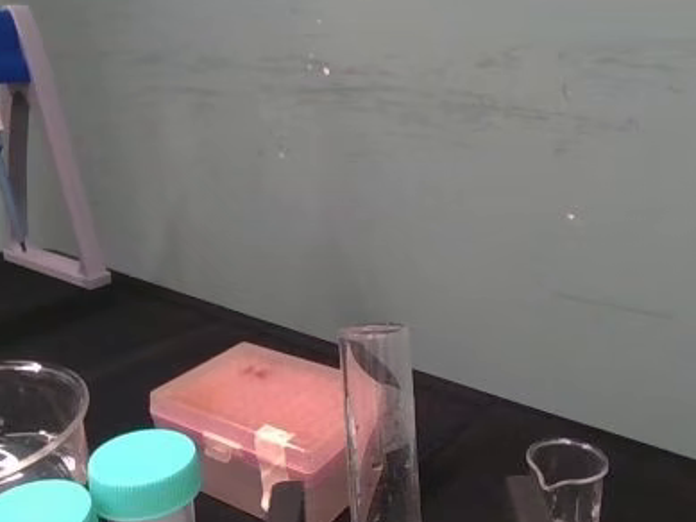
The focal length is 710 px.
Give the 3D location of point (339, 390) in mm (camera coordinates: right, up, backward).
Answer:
(-5, -75, -407)

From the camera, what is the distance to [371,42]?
81.8 centimetres

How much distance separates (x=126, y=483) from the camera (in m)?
0.216

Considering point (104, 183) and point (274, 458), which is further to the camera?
point (104, 183)

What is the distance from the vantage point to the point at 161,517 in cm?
22.1

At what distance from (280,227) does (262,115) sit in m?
0.158

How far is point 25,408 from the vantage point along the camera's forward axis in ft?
0.994

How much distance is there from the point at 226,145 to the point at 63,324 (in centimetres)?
45.2

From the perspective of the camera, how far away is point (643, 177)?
67.1cm

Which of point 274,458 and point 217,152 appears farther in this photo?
point 217,152

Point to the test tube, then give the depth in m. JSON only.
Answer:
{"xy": [385, 481], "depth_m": 0.168}

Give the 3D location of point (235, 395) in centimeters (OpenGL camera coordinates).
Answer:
(-6.4, -7.7, -40.4)

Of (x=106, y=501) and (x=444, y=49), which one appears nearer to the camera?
(x=106, y=501)

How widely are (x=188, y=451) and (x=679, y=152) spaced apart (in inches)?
22.47

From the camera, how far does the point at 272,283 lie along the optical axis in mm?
1044

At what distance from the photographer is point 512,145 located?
0.746m

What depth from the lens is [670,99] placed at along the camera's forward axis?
0.636 metres

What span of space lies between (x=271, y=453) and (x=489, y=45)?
0.526m
